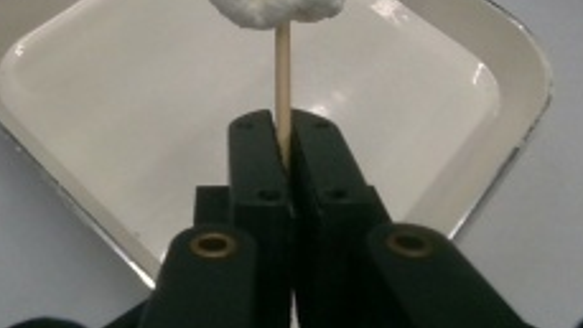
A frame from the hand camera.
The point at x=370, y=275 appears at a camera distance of 0.071 m.
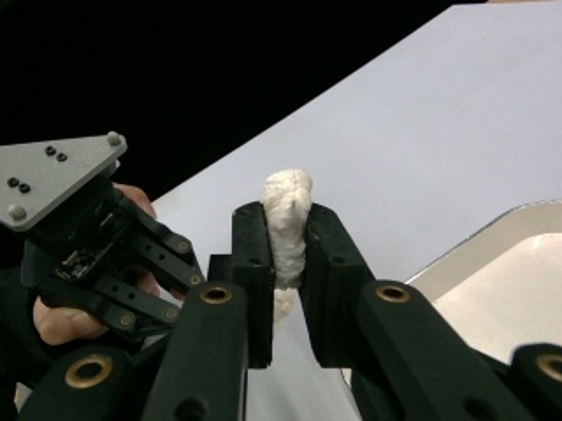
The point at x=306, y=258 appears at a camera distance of 0.098 m.
